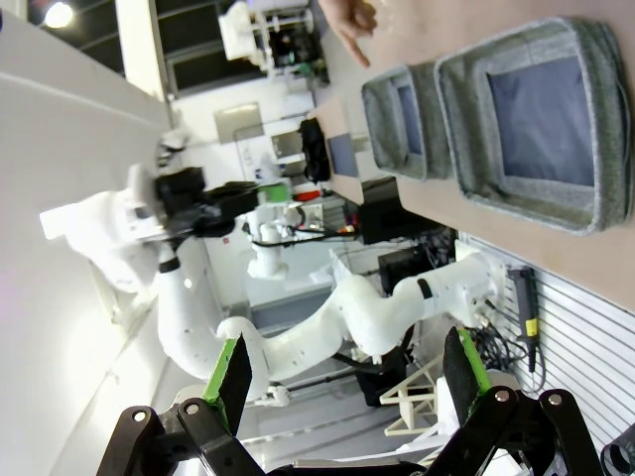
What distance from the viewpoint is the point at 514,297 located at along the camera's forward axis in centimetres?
75.9

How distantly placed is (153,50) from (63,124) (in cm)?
365.2

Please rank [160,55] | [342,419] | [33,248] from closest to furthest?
[33,248] → [342,419] → [160,55]

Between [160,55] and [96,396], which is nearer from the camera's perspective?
[96,396]

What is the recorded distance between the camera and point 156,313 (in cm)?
330.6

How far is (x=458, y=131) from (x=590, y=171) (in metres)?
0.223

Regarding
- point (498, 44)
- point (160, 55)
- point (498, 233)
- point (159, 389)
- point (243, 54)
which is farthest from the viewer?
point (160, 55)

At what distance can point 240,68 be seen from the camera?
17.986ft

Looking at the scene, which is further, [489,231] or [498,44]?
[489,231]

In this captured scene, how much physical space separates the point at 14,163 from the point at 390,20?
2.103m

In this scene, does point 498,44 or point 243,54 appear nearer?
point 498,44

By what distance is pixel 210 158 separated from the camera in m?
5.799

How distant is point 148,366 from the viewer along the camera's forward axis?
9.020ft

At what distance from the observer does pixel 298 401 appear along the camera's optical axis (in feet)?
13.149

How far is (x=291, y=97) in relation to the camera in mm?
5622

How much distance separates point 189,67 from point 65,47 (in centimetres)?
344.3

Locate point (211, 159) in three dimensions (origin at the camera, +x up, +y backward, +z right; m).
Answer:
(1.457, -5.806, -1.728)

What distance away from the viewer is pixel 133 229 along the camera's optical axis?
472 millimetres

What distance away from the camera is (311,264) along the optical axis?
2916 mm

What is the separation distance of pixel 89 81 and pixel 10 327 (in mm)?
2510

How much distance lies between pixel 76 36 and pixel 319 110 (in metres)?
5.228

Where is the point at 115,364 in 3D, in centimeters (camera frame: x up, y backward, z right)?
(-83.8, -223.3, -142.2)

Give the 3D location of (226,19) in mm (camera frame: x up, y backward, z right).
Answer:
(3136, -4251, -1226)
